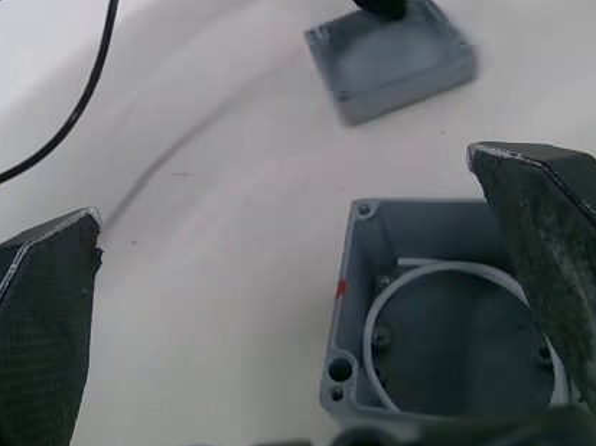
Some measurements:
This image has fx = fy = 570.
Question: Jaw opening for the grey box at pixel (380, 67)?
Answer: Approximately 7.3 centimeters.

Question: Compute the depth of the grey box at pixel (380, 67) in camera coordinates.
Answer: Approximately 29.4 centimeters.

